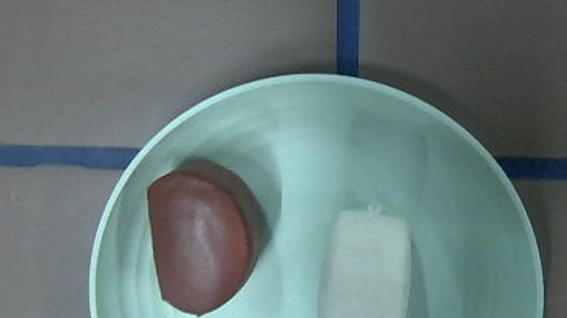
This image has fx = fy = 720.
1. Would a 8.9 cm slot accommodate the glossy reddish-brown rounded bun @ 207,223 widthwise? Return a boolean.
True
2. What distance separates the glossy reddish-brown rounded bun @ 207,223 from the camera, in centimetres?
29.5
